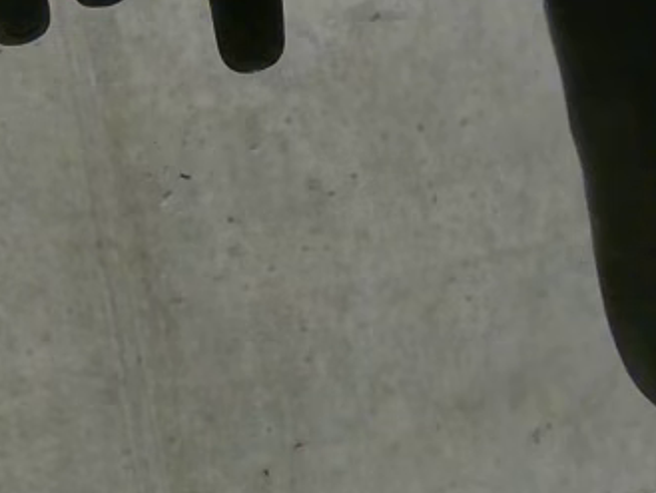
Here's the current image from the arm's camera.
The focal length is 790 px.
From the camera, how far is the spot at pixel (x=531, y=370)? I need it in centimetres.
I'd say 85.6cm.
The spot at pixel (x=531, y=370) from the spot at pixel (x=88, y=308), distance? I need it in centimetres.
Roughly 47.6cm.
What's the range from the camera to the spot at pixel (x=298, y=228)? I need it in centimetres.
Approximately 73.8cm.
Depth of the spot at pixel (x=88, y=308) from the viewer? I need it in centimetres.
Maybe 63.2cm.
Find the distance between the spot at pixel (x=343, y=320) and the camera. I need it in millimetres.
The depth is 750mm.
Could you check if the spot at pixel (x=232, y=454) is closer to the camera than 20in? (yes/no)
no
